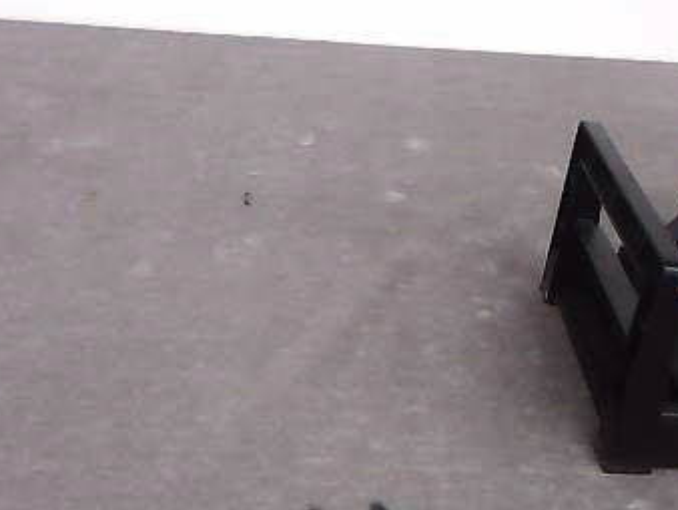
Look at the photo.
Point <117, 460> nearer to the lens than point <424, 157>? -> Yes
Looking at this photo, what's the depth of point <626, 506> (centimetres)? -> Approx. 29.2 cm
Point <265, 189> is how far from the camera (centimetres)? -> Approx. 48.6 cm
